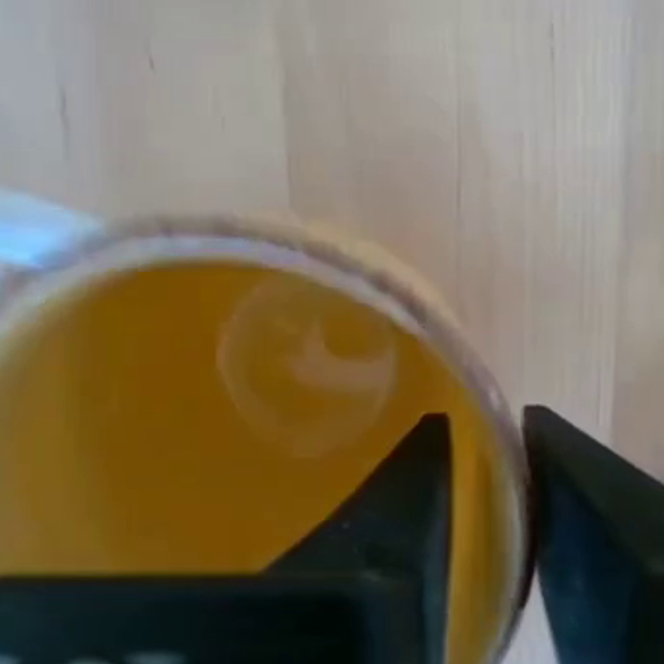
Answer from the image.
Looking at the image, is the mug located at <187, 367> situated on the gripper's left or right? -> Left.
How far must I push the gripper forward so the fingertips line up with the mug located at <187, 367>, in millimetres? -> ~56mm.
